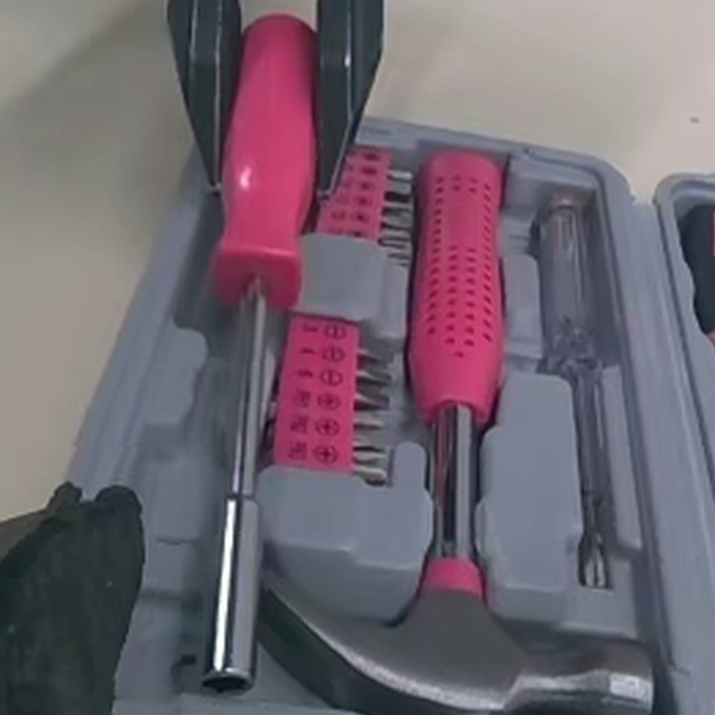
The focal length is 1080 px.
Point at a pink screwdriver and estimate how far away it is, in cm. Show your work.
Location: (453, 349)
Endpoints: (410, 372), (501, 376)
Size in pixels = √((501 - 410)² + (376 - 372)²) = 91 px
Real size ≈ 2.0 cm
Depth = focal length × real size / size in pixels = 1080 × 2.0 / 91 = 23.7 cm
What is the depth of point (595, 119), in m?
0.368
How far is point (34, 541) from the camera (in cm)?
7.7
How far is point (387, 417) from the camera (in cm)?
23.0
